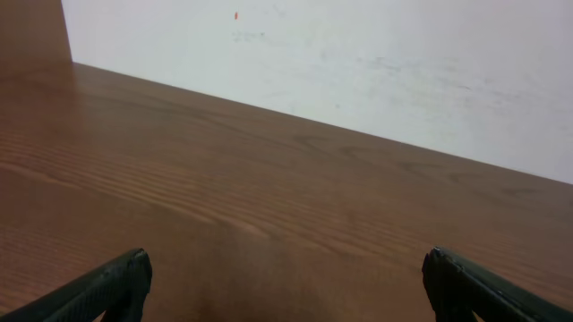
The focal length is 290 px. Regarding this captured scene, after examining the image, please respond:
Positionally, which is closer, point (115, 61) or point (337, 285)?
point (337, 285)

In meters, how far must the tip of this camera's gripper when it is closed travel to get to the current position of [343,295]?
0.21

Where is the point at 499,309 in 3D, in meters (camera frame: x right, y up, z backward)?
(0.046, -0.032, -0.063)

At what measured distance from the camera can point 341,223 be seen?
1.183ft

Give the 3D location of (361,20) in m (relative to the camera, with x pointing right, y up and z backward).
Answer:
(0.127, 0.247, -0.504)

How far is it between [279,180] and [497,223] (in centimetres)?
33.3

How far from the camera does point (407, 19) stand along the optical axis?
1.621 ft

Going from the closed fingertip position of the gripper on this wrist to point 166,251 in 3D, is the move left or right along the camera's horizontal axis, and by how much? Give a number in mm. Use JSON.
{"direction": "left", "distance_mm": 115}

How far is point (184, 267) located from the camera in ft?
0.87

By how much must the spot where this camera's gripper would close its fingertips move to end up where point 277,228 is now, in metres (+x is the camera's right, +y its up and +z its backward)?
(-0.011, -0.042, -0.236)

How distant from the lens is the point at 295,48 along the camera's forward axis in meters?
0.54

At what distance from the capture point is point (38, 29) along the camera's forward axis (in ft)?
1.75

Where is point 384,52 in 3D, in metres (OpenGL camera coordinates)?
(0.174, 0.198, -0.523)

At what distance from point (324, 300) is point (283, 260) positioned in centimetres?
5.5

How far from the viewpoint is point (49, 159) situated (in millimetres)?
351

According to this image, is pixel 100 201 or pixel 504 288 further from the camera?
pixel 100 201

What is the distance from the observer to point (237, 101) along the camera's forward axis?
607mm

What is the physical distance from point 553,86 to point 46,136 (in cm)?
81.5

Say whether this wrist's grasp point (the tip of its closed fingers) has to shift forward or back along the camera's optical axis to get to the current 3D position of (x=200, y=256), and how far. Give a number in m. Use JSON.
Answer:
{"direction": "forward", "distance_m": 0.184}

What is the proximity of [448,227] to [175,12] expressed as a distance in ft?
1.92

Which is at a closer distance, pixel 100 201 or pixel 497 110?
pixel 100 201

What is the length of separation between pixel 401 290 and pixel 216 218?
0.688 ft

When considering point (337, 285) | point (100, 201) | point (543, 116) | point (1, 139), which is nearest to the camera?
point (337, 285)

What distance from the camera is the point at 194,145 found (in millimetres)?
440

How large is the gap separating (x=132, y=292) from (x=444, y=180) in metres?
0.53

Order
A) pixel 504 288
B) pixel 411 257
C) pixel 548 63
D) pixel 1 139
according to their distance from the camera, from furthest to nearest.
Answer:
pixel 548 63 → pixel 1 139 → pixel 411 257 → pixel 504 288

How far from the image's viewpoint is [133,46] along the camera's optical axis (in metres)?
0.58
